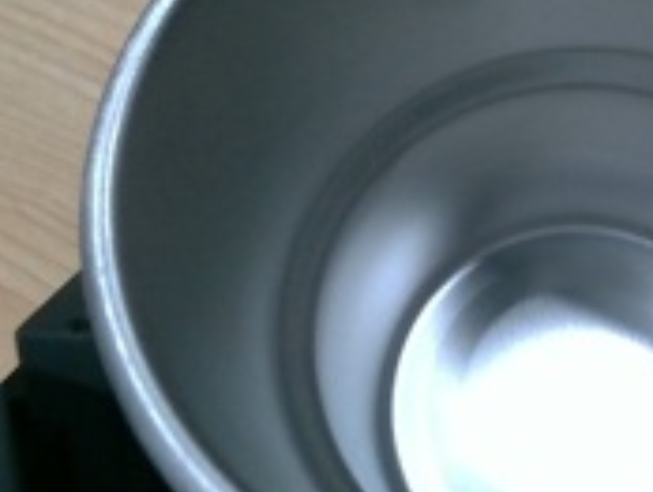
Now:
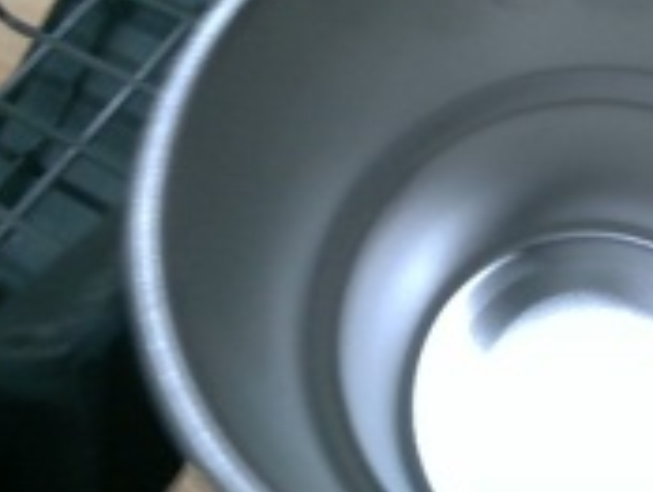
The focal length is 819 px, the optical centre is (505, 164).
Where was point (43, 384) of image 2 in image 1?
on the gripper
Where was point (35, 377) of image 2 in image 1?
on the gripper
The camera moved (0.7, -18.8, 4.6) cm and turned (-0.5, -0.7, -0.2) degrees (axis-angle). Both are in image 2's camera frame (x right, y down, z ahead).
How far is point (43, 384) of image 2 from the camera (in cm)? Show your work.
Match in image 1: it moves with the camera, so can't triangulate
Depth by eye ~ 5.7 cm
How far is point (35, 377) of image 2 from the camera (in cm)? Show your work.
Match in image 1: it moves with the camera, so can't triangulate
Depth by eye ~ 5.7 cm
